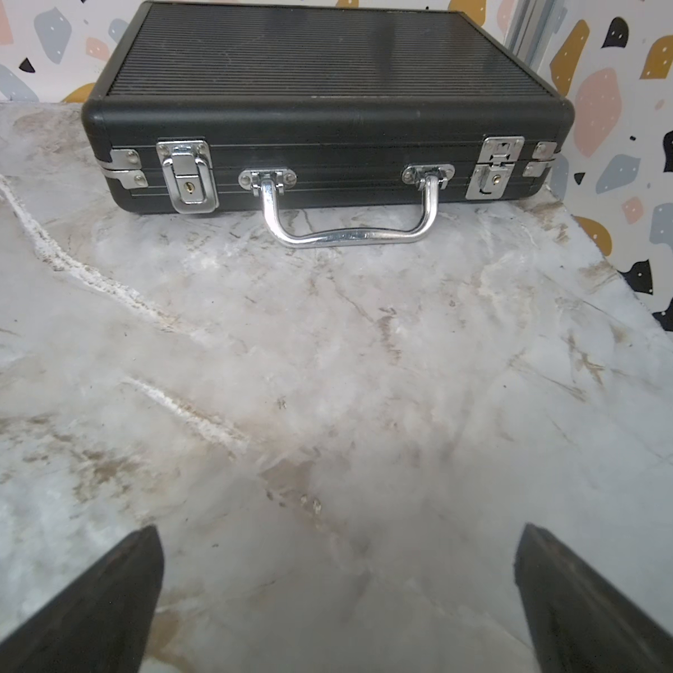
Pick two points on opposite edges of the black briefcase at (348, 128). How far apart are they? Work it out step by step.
Physical size ≈ 29.2 cm
Endpoints: (81, 119), (566, 136)
Size in the image = √((566 − 81)² + (136 − 119)²) = 485 px
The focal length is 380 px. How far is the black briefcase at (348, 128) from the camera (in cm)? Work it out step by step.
Distance from the camera = focal length × physical size ÷ size in the image = 380 × 29.2 ÷ 485 = 22.9 cm
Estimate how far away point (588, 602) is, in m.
0.07
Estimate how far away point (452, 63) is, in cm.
27.1
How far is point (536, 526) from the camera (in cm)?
14.8
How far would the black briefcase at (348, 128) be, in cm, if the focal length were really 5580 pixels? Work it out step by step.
Distance from the camera = focal length × physical size ÷ size in the image = 5580 × 29.2 ÷ 485 = 336.0 cm
